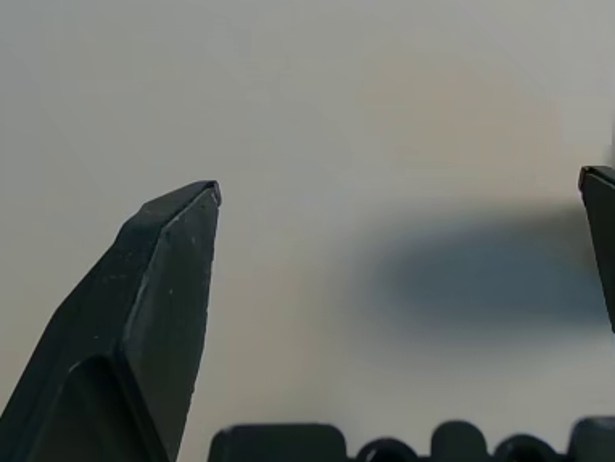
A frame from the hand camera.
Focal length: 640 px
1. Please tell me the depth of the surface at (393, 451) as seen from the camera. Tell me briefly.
The surface at (393, 451) sits 6.5 cm from the camera.
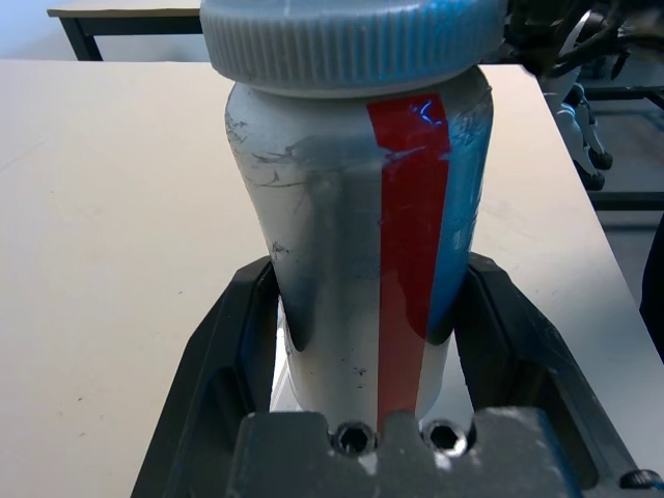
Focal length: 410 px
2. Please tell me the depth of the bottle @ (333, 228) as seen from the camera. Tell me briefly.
The bottle @ (333, 228) sits 8.5 cm from the camera.
